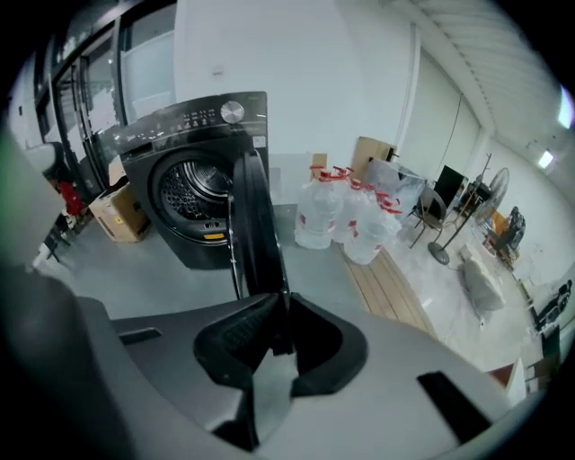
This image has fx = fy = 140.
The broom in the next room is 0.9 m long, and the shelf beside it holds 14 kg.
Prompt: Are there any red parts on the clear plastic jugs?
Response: Yes, the jugs have red tops.

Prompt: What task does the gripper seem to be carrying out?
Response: Opening or closing a washer door

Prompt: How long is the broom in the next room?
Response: 0.9 m

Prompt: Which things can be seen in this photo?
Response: Washing machine, plastic jugs, cardboard box, standing fan, chair, gripper

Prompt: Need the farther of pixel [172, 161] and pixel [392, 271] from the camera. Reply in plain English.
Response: Pixel [392, 271] is the more distant one.

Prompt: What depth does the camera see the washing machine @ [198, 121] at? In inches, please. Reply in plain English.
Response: I'd say 11.7 inches.

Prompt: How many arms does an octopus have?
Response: Eight

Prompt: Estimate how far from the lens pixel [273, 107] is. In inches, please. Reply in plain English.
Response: Looks like 36.8 inches.

